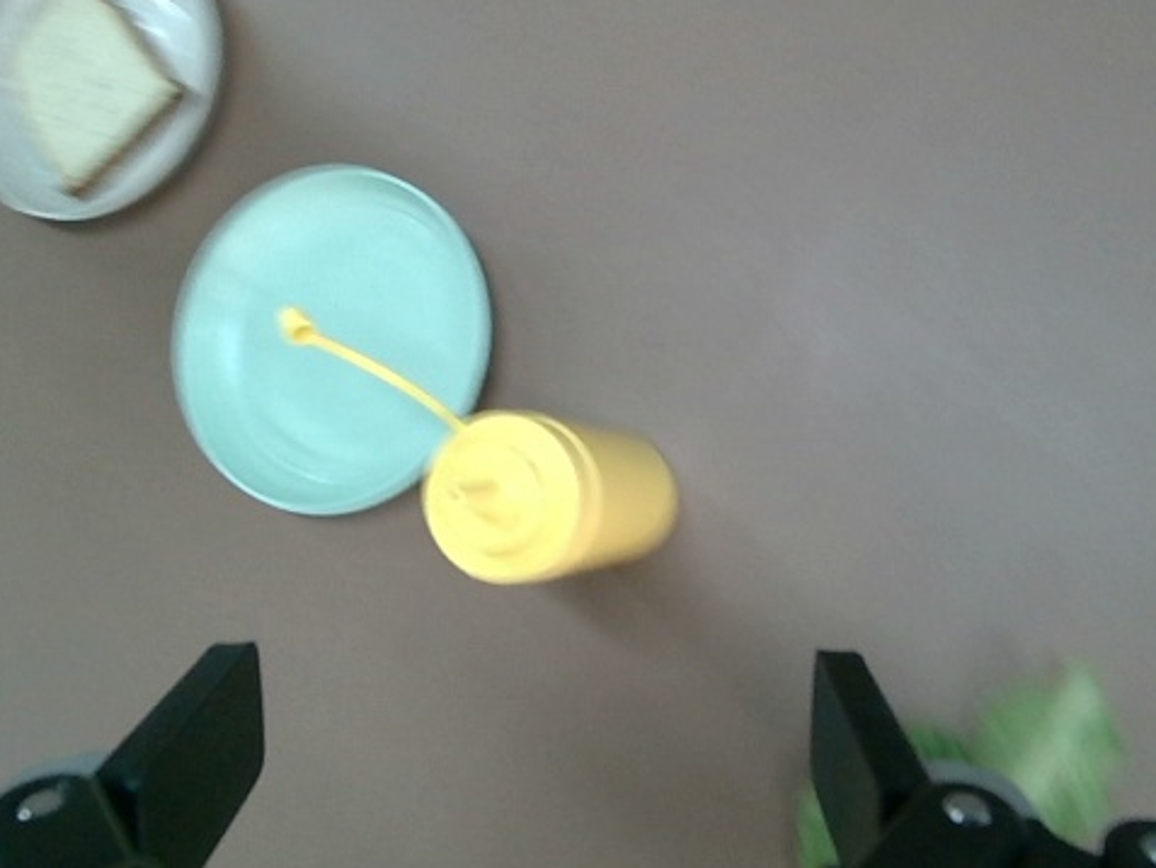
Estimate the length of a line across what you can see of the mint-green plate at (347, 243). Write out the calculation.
Real span ≈ 19.7 cm
Opposite edges: (226, 474), (431, 200)
Span in pixels = sqrt((431 - 226)^2 + (474 - 200)^2) = 342 px
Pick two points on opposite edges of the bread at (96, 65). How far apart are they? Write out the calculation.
Real span ≈ 10.2 cm
Opposite edges: (30, 132), (135, 28)
Span in pixels = sqrt((135 - 30)^2 + (132 - 28)^2) = 148 px
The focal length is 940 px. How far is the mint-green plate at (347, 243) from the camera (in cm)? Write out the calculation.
Depth = focal length * real span / span in pixels = 940 * 19.7 / 342 = 54.1 cm
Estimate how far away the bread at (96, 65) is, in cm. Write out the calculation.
Depth = focal length * real span / span in pixels = 940 * 10.2 / 148 = 64.8 cm
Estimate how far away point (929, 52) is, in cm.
49.1
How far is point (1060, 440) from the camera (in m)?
0.445
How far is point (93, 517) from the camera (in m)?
0.589
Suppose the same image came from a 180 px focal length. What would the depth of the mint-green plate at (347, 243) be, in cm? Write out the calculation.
Depth = focal length * real span / span in pixels = 180 * 19.7 / 342 = 10.4 cm
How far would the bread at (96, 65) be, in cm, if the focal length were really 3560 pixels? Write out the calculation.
Depth = focal length * real span / span in pixels = 3560 * 10.2 / 148 = 245.4 cm
